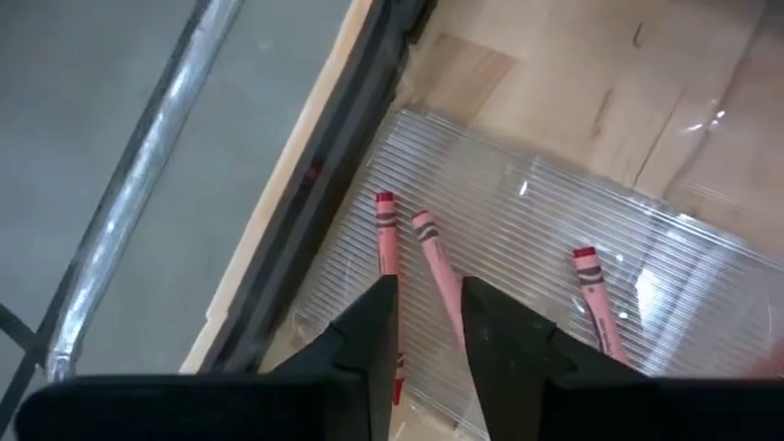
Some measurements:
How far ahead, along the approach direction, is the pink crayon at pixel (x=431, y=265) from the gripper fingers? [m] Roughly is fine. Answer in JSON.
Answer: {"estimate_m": 0.07}
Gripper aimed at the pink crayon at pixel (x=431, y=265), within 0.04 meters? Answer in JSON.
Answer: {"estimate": true}
